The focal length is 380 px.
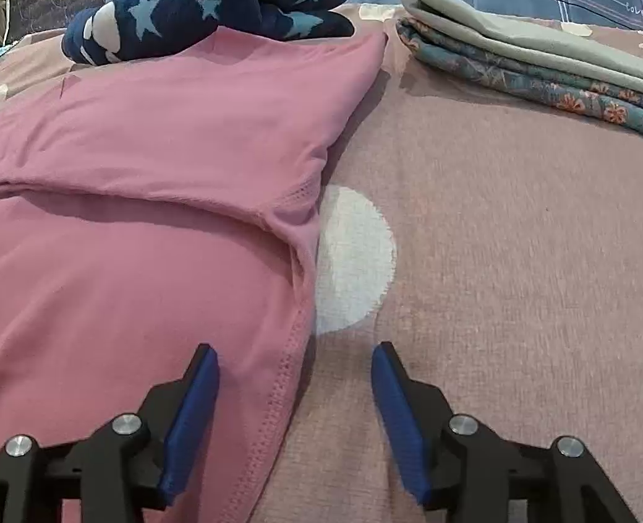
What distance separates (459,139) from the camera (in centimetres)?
17.6

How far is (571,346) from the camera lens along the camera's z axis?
0.106 metres

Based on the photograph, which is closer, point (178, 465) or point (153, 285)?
point (178, 465)

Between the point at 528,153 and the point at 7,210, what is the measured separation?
28.7cm

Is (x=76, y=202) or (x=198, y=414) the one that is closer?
(x=198, y=414)

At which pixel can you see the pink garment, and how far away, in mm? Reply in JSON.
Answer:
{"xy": [76, 248], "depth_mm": 143}

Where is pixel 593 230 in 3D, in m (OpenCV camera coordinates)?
(0.117, -0.013, 0.132)

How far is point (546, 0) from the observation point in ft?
1.994

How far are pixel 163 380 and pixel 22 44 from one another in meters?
0.803

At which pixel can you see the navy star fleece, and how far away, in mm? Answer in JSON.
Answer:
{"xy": [205, 12], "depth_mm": 254}

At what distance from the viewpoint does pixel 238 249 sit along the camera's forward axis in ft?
0.449

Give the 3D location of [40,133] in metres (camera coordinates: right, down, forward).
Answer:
(-0.201, -0.093, 0.210)

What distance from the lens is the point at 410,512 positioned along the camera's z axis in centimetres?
8.2

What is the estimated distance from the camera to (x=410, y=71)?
23.0 centimetres

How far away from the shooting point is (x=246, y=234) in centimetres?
14.1

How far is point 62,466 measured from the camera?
5.9 centimetres

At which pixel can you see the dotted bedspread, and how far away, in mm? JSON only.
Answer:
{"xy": [540, 297], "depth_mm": 118}

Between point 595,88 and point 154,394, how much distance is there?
0.277m

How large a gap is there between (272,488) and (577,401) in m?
0.094

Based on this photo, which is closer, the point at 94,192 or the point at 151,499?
the point at 151,499
